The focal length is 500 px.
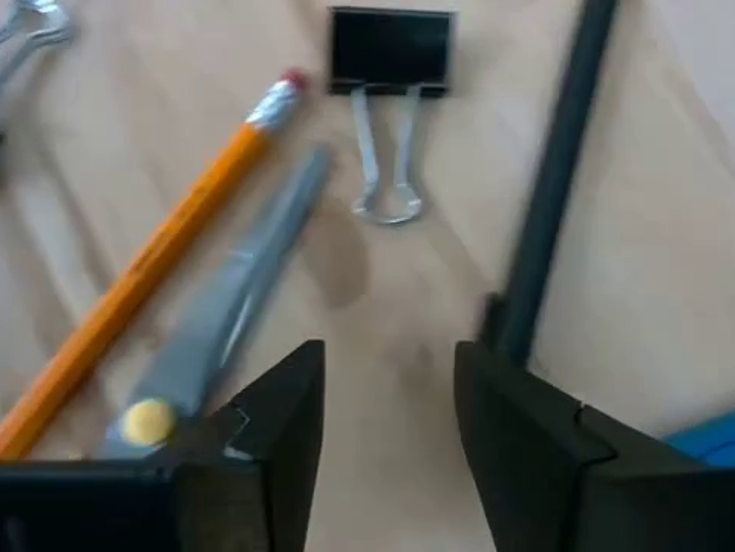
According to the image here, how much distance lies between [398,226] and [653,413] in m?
0.079

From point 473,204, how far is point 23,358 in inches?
4.60

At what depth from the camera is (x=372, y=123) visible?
132mm

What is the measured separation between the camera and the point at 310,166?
128 mm

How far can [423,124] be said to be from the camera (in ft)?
0.438

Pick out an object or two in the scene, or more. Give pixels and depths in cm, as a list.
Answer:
- black pen [553, 169]: 13.0 cm
- orange pencil [144, 262]: 11.7 cm

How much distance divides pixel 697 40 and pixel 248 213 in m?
0.137

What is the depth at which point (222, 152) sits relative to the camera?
12.4 cm

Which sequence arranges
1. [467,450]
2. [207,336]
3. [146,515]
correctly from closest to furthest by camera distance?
[146,515], [467,450], [207,336]

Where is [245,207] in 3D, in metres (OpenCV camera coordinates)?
(-0.031, -0.017, 0.125)

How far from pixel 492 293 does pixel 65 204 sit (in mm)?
110

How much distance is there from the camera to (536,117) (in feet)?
0.447

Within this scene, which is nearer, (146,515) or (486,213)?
(146,515)

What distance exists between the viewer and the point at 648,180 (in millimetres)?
136

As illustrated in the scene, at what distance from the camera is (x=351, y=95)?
13.3cm

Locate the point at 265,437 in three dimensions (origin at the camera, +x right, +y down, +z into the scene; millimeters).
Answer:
(-13, 21, 63)

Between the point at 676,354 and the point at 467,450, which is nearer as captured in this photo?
the point at 467,450

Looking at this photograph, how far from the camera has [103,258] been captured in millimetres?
120
